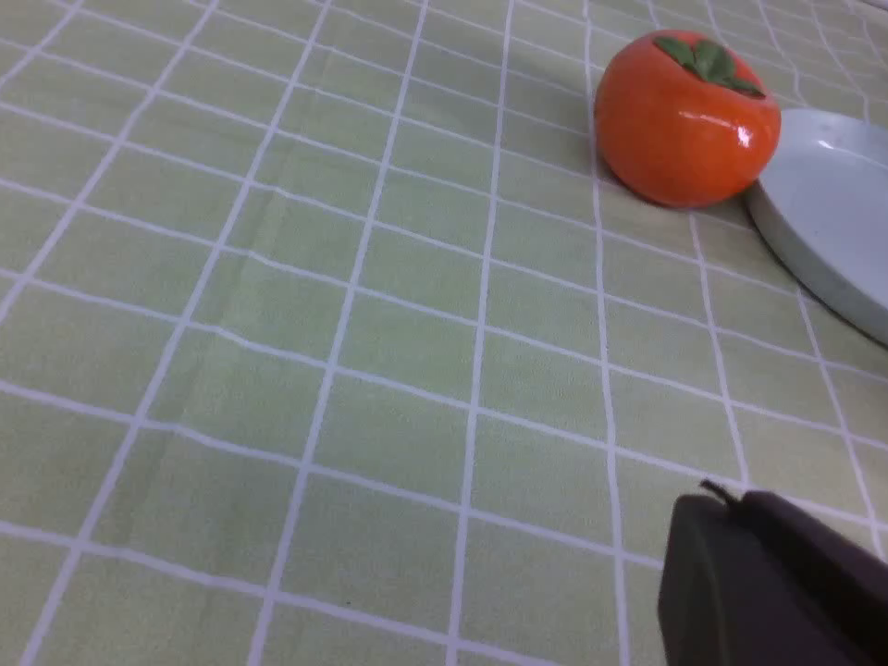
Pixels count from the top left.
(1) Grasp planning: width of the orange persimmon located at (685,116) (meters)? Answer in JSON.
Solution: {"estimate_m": 0.079}
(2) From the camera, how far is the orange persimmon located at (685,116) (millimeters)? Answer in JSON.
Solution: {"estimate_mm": 338}
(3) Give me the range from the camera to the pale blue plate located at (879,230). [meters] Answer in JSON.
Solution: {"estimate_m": 0.413}
